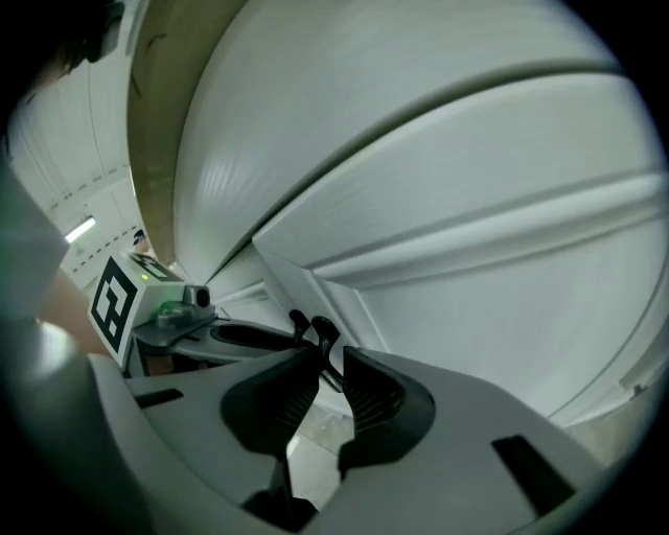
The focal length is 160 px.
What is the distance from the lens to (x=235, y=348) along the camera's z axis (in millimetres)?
92

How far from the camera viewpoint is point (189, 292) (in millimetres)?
118
